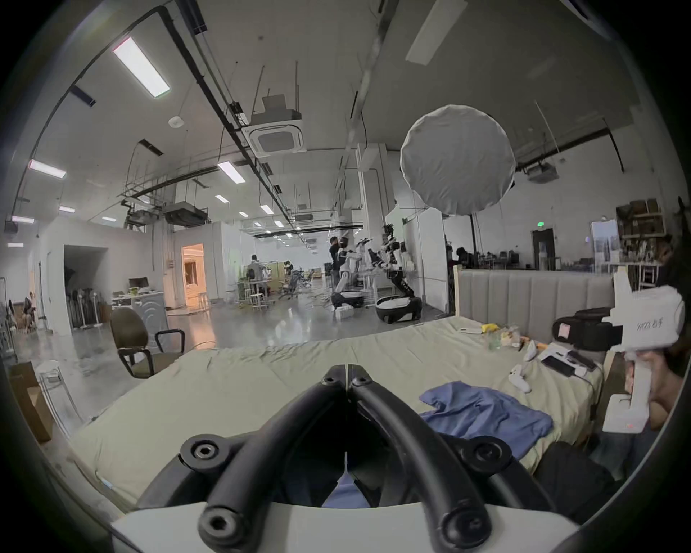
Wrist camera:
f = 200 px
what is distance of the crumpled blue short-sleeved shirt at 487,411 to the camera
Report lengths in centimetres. 42.4
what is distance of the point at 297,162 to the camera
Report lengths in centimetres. 692.8
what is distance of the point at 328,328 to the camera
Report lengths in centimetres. 329.3
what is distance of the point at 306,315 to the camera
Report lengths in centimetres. 435.4
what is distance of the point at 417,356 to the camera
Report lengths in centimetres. 89.8
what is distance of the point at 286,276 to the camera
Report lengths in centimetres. 723.9
